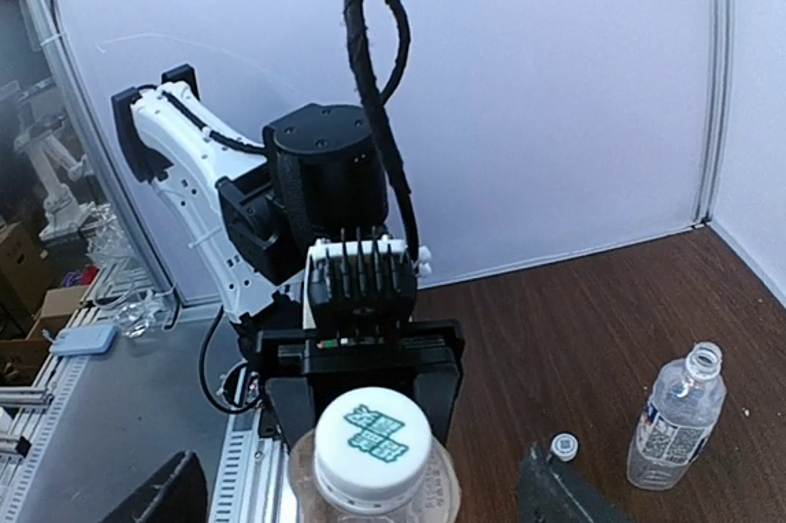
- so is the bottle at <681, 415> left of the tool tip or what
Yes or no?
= no
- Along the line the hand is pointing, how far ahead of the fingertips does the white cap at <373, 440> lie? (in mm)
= 16
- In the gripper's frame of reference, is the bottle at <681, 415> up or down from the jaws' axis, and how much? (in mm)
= 172 down
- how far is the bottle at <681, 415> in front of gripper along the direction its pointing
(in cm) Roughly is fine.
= 15
